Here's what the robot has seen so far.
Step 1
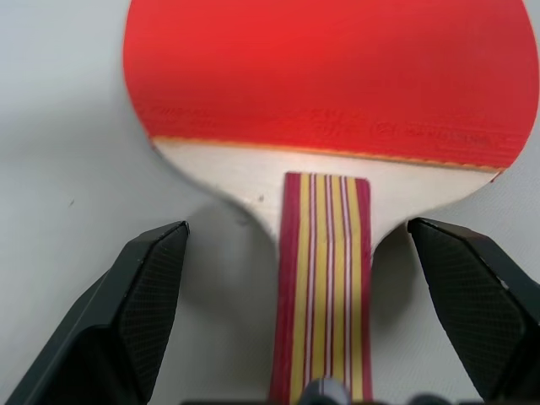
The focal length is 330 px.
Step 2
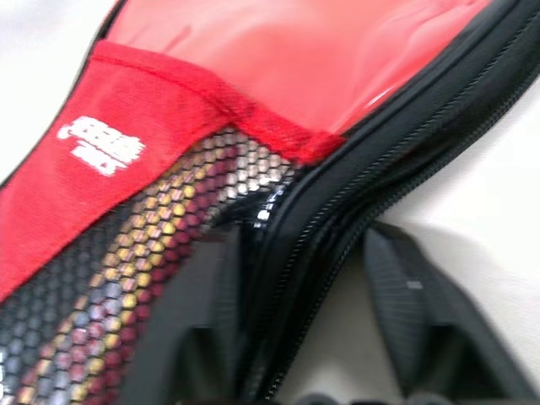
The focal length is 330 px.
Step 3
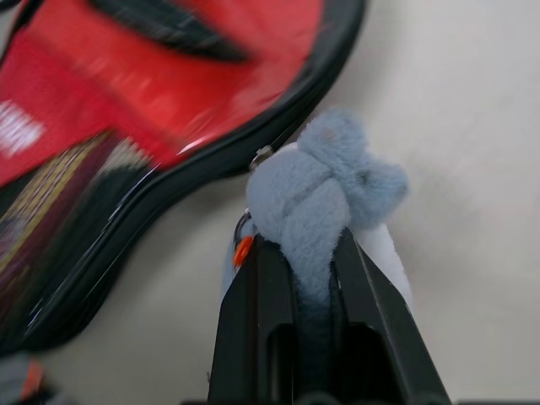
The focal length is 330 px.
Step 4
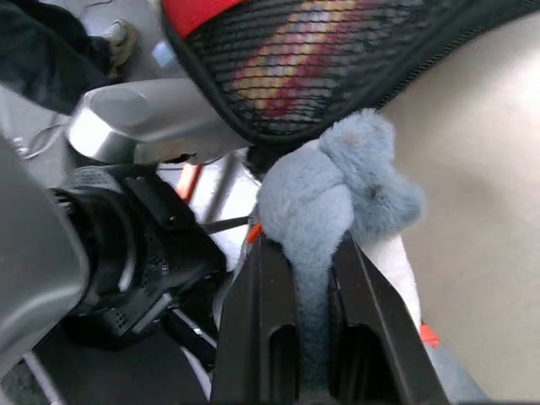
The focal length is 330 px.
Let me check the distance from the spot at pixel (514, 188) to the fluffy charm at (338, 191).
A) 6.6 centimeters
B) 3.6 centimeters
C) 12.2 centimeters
C) 12.2 centimeters
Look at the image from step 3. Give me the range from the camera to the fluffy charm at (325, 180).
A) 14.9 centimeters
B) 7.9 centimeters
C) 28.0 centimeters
B) 7.9 centimeters
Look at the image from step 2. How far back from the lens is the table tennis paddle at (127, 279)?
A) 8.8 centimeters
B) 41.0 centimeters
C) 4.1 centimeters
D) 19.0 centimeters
A) 8.8 centimeters
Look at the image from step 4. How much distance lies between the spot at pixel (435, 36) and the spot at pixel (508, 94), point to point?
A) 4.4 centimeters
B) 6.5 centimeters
B) 6.5 centimeters
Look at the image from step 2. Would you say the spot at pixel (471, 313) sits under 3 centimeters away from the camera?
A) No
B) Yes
A) No
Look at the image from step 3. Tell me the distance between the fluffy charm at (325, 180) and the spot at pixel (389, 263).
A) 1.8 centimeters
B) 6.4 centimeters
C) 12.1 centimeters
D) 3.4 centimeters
D) 3.4 centimeters
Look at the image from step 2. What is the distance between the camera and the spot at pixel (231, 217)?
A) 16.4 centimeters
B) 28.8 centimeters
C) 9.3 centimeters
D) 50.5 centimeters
C) 9.3 centimeters
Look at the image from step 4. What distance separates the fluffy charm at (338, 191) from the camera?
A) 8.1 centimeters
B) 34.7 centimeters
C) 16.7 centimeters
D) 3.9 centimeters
A) 8.1 centimeters
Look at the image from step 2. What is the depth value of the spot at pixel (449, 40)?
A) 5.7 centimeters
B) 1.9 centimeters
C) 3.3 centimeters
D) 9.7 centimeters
D) 9.7 centimeters
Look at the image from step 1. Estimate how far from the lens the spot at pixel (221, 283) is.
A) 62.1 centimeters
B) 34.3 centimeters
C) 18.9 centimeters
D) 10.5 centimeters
D) 10.5 centimeters
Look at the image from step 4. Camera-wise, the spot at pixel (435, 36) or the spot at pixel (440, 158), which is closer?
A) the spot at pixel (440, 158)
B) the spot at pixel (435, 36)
B) the spot at pixel (435, 36)
